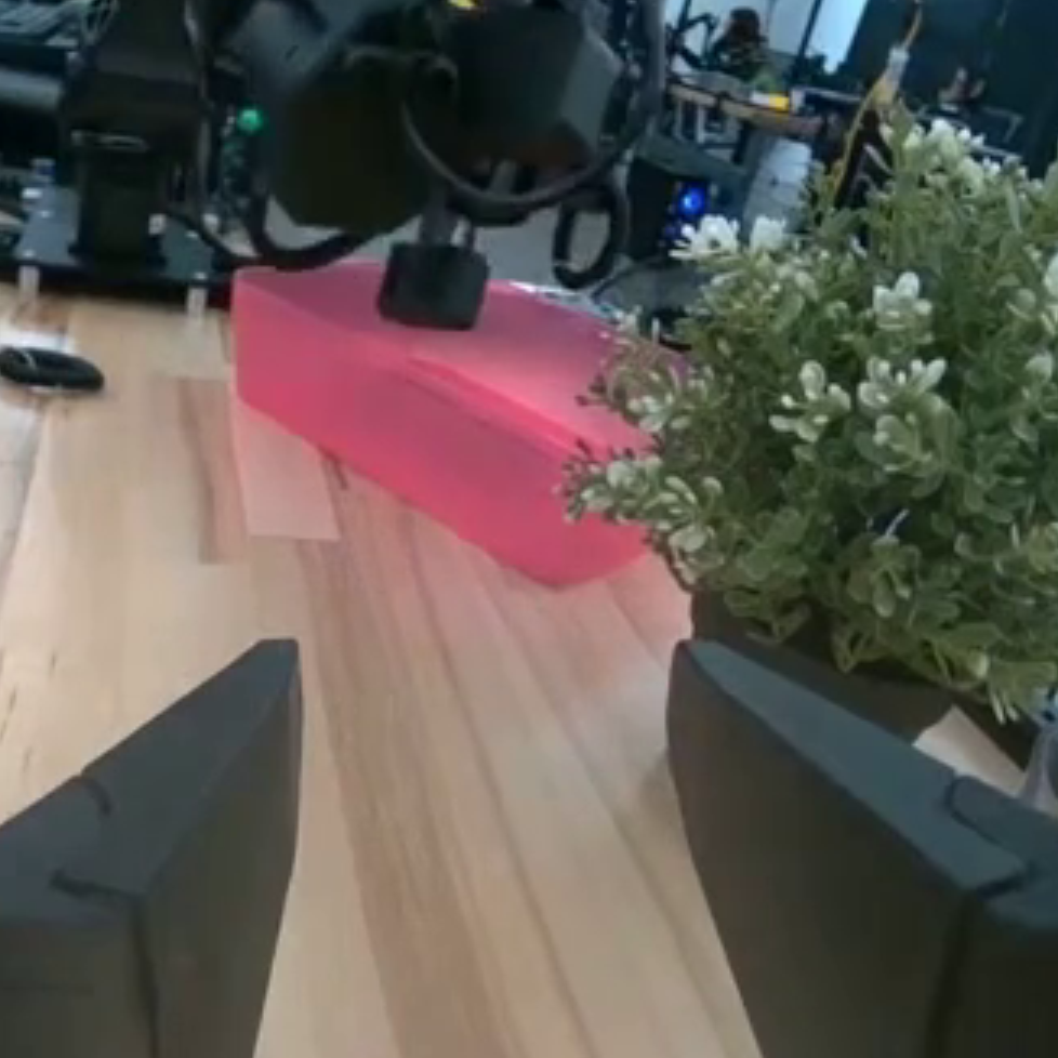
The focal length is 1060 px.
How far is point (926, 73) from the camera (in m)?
4.28
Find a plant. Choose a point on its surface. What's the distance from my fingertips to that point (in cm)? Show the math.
Where the fingertips would meet: pixel (497, 686), depth ≈ 10.9 cm
Plant: pixel (971, 468), depth ≈ 23.3 cm
Ahead = object depth - fingertip depth = 23.3 - 10.9 = 12.4 cm
Right of the fingertips ≈ 11.7 cm
Down from the fingertips ≈ -2.7 cm
Distance = √(ahead² + right² + down²) = √(12.4² + 11.7² + (-2.7)²) = 17.3 cm
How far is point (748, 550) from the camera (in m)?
0.26
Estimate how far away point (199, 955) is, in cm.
6.6
